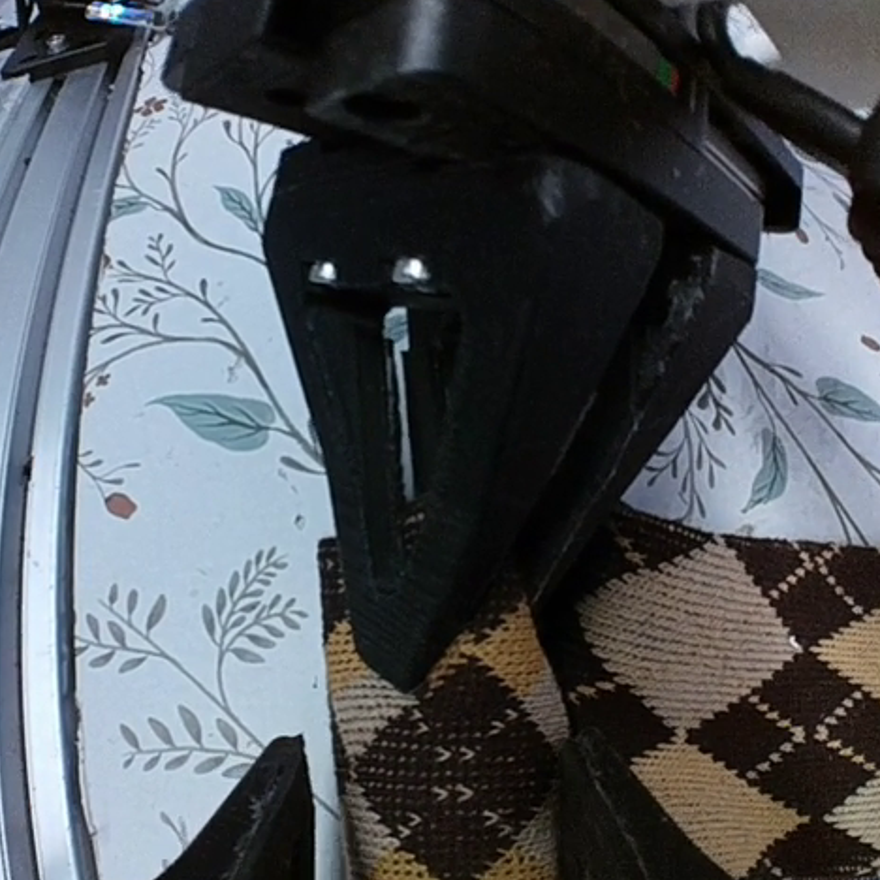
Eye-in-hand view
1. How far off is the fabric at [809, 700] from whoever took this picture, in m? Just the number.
0.11
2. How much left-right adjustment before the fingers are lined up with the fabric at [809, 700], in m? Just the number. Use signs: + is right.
+0.08
